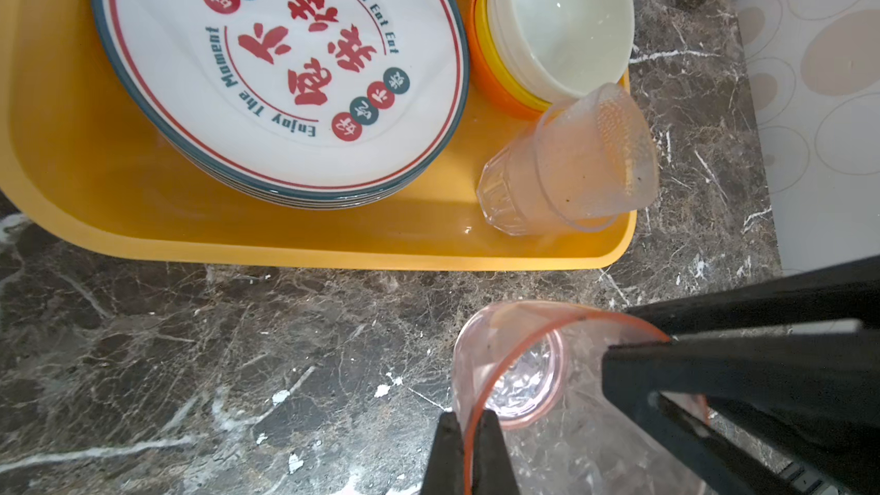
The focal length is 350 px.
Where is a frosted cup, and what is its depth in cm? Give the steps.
Location: (575, 172)
Endpoints: (543, 115), (591, 230)
Span in pixels = sqrt((591 - 543)^2 + (230 - 115)^2) = 125 px
Actual span ≈ 7.7 cm
Distance = focal length * actual span / span in pixels = 350 * 7.7 / 125 = 21.6 cm
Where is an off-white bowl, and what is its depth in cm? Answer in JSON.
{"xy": [561, 23], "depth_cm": 27.9}
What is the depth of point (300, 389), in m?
0.224
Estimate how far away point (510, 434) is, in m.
0.132
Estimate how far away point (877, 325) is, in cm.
9.0
